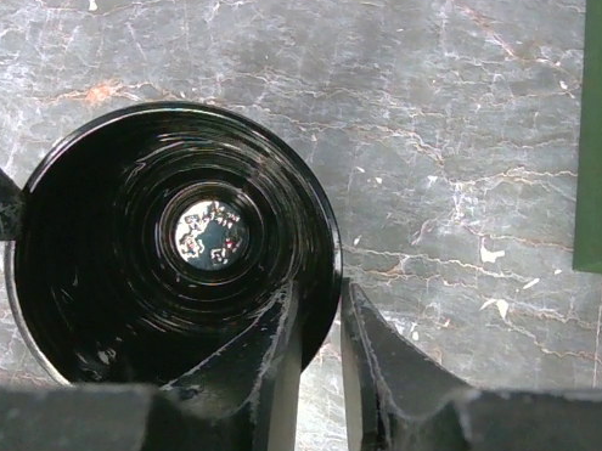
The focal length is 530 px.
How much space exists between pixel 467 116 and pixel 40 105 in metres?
0.24

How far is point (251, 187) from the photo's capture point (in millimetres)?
171

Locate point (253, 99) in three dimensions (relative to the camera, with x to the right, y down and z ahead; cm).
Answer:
(-2.5, -6.8, 28.5)

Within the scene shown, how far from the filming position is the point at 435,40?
270mm

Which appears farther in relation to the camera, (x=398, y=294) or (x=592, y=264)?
(x=398, y=294)

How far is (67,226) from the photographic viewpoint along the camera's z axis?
151 millimetres

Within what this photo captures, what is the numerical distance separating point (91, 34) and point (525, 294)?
0.28 metres

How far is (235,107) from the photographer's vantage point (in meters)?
0.29

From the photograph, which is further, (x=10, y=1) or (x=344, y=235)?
(x=10, y=1)

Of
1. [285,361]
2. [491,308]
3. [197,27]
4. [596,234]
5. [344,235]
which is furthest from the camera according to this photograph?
[197,27]

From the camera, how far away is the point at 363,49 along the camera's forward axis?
0.28 meters

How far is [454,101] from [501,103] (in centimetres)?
2.3

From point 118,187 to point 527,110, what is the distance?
0.20 m

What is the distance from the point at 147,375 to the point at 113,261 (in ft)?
0.12

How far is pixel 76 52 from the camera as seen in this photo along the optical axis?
315 millimetres

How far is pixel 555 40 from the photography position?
0.842ft

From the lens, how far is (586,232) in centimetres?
22.1

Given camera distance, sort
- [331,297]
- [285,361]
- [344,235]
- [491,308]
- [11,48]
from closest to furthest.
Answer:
1. [285,361]
2. [331,297]
3. [491,308]
4. [344,235]
5. [11,48]

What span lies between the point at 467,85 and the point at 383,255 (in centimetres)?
9.6

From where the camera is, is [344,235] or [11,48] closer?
[344,235]

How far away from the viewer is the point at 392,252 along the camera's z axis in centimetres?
25.5

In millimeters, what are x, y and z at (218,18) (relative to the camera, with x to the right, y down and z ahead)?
(-46, -116, 299)

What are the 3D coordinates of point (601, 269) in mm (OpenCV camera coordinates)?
(128, 19, 217)
